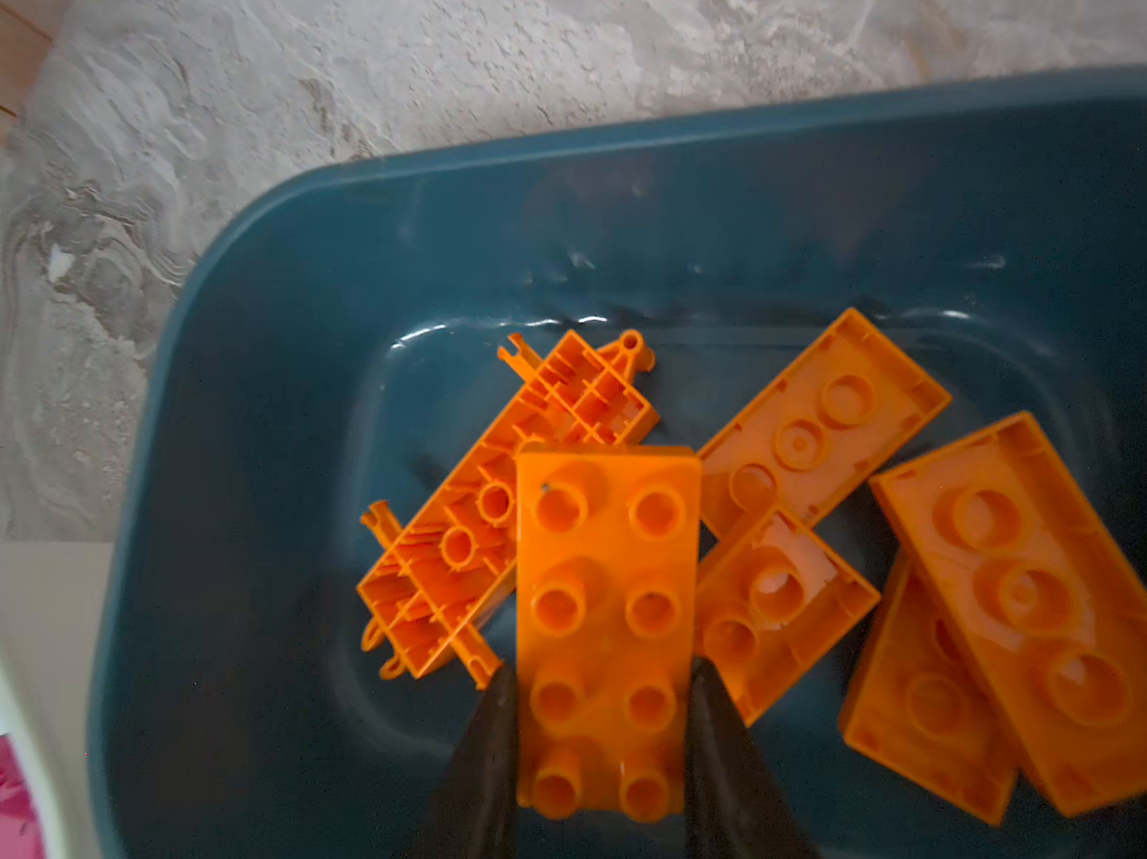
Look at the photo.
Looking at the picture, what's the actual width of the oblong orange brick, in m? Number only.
0.030
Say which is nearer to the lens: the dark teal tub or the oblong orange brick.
oblong orange brick
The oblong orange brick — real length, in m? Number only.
0.059
